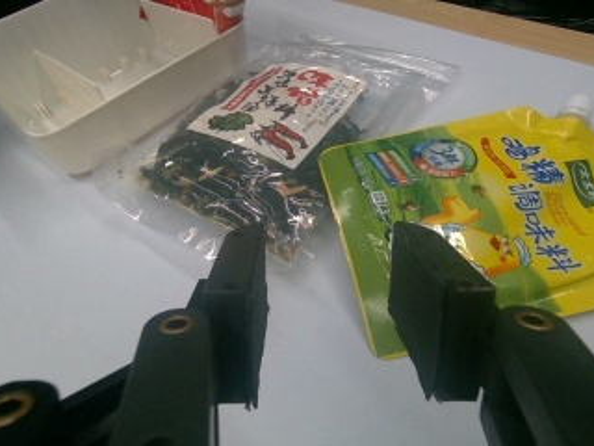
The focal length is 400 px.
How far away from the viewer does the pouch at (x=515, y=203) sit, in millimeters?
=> 238 millimeters.
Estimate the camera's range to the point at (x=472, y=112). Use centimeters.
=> 32.9 centimeters.
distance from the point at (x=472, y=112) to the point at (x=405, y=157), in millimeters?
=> 107 millimeters.
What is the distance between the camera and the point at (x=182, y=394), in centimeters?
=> 5.2 centimeters.
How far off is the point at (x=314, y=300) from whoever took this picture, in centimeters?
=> 24.1 centimeters.
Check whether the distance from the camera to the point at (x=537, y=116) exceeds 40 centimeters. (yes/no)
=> No.
